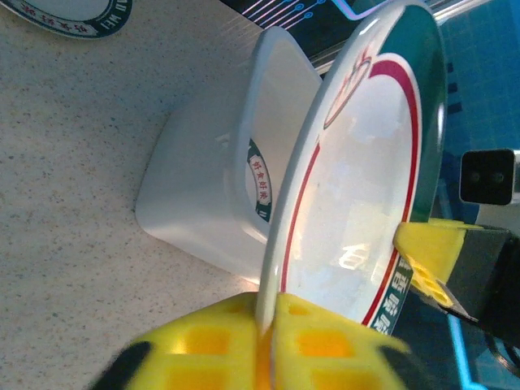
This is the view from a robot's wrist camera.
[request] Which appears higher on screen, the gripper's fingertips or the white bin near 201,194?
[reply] the white bin near 201,194
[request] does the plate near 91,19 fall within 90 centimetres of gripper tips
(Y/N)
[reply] Y
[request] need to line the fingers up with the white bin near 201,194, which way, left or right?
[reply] left
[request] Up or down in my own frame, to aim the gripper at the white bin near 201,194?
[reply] down
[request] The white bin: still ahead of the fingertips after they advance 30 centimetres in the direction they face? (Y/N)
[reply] N
